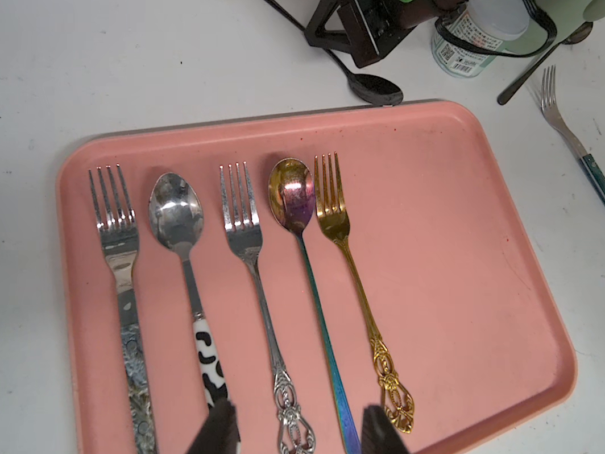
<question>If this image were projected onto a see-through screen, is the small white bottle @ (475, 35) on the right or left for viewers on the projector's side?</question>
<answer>right</answer>
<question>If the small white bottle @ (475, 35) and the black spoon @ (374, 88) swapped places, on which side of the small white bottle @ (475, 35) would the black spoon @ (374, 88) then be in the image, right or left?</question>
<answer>right</answer>
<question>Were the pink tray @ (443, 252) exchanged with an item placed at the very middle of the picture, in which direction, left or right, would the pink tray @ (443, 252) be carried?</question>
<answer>left</answer>
